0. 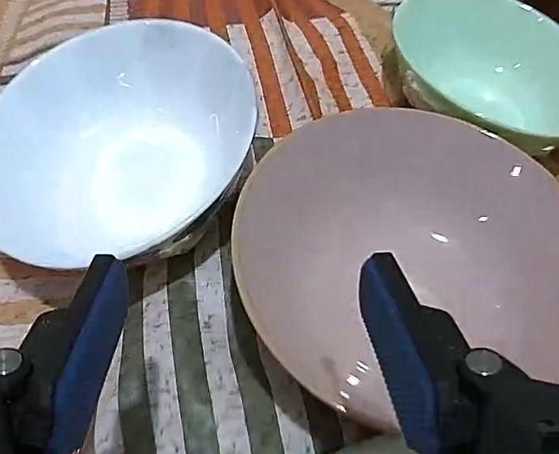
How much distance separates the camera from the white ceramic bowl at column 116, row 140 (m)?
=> About 0.258 m.
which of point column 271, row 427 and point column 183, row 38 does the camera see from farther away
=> Point column 183, row 38.
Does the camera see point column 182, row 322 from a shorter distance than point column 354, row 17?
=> Yes.
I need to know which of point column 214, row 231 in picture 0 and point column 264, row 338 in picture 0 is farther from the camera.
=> Point column 214, row 231 in picture 0.
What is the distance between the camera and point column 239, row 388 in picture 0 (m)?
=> About 0.188 m.
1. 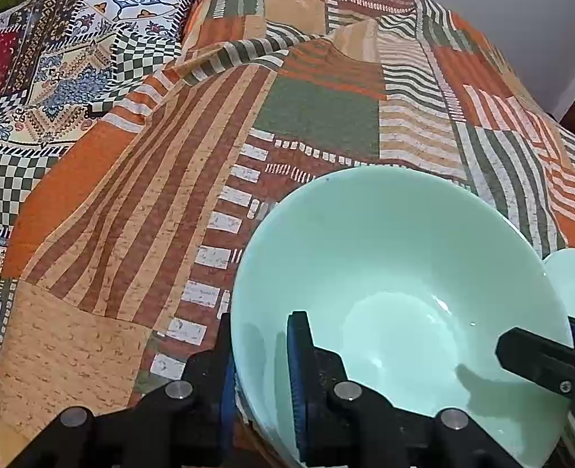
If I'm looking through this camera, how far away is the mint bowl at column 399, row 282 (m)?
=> About 0.164 m.
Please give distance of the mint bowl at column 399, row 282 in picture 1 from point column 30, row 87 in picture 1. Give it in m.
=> About 0.593 m.
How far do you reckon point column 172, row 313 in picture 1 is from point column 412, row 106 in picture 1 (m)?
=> About 0.307 m.
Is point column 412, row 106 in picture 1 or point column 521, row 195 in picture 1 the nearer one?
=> Point column 521, row 195 in picture 1.
